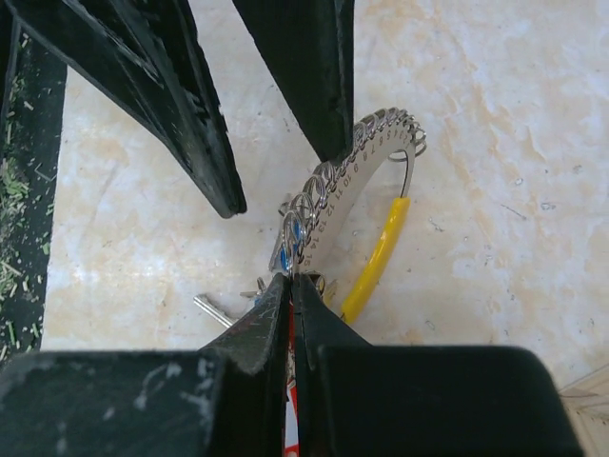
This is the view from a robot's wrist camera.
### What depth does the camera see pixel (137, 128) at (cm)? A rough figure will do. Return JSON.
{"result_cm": 23}

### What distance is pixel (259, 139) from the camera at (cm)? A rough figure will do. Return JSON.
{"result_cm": 23}

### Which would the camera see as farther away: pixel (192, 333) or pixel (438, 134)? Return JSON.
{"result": "pixel (438, 134)"}

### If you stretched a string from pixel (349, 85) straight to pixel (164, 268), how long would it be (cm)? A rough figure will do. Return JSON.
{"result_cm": 16}

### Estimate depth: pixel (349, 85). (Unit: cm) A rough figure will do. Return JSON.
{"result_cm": 10}

